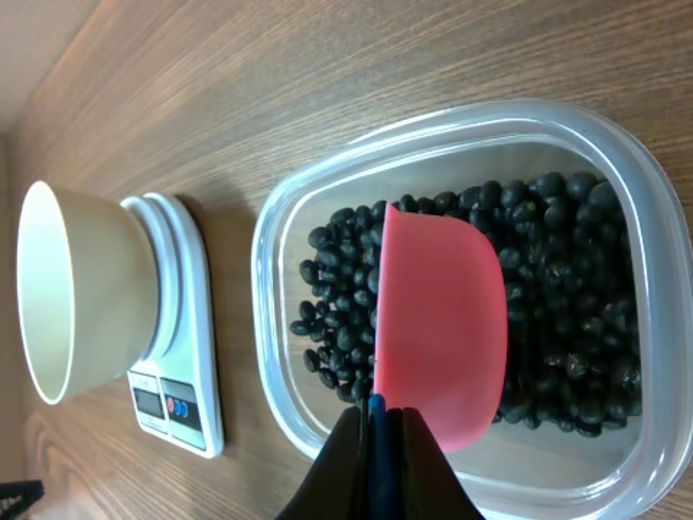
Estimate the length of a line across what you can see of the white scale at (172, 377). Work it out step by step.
True span ≈ 21.3 cm
Opposite edges: (156, 194), (179, 445)
Span in pixels = √((179 − 156)² + (445 − 194)²) = 252 px
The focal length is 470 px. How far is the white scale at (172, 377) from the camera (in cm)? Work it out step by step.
Distance = focal length × true span ÷ span in pixels = 470 × 21.3 ÷ 252 = 39.7 cm
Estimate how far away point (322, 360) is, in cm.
20.8
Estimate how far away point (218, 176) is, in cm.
36.6
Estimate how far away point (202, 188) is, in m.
0.385
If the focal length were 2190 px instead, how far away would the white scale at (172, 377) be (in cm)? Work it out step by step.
Distance = focal length × true span ÷ span in pixels = 2190 × 21.3 ÷ 252 = 185.1 cm
